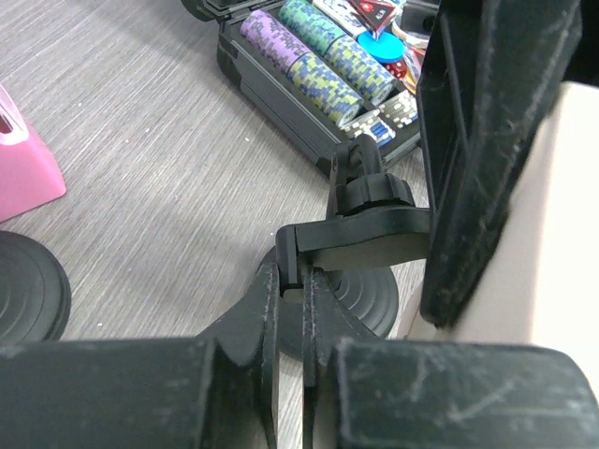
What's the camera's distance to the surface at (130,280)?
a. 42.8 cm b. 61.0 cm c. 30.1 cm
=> c
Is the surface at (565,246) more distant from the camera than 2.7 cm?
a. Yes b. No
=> a
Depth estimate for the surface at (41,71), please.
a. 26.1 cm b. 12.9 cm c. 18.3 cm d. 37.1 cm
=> d
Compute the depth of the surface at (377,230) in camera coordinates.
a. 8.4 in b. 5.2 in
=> b
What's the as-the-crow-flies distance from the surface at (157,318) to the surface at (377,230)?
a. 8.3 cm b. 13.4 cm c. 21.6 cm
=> c
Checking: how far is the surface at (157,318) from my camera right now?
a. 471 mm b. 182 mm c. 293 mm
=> c
